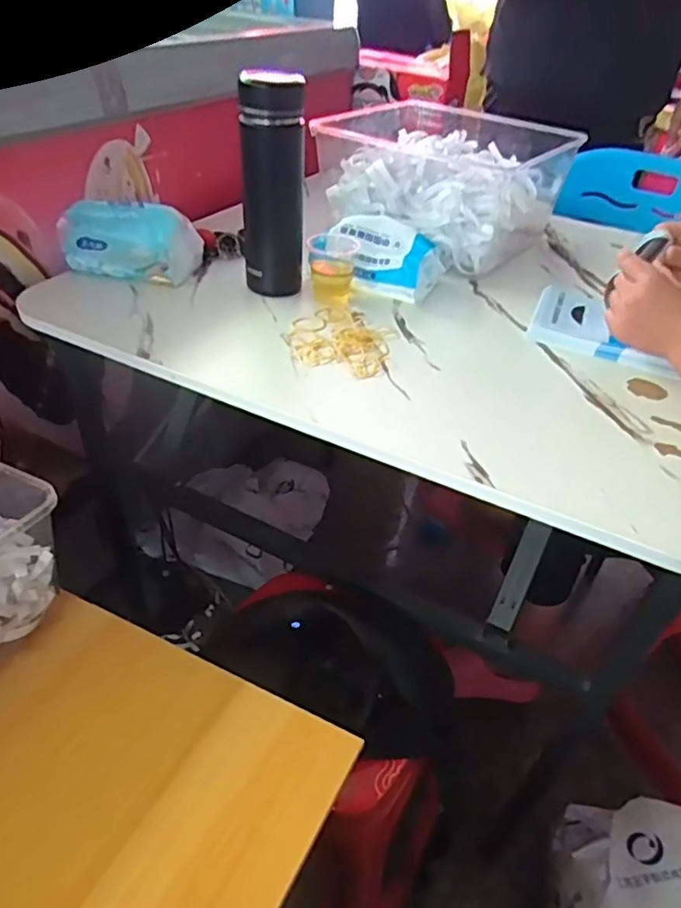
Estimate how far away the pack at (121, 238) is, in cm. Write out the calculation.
Edges: (58, 233), (203, 249)
True size ≈ 18.2 cm
Size in the image = √((203 - 58)² + (249 - 233)²) = 146 px
Focal length ≈ 600 px
Distance from the camera = focal length × true size / size in the image = 600 × 18.2 / 146 = 74.8 cm
